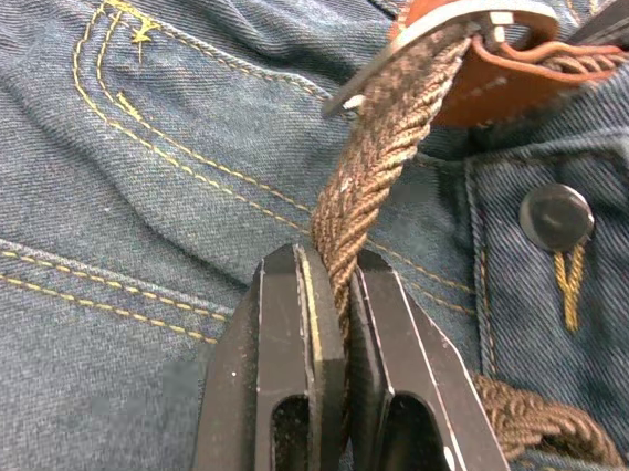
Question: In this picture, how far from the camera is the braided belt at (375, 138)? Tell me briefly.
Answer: 79mm.

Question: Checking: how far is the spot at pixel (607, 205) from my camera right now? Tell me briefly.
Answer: 90mm, roughly.

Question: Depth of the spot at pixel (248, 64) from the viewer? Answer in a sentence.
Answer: The camera is 127mm from the spot at pixel (248, 64).

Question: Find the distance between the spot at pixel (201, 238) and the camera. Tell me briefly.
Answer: About 106mm from the camera.

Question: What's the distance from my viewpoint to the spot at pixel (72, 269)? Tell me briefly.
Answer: 101mm or so.

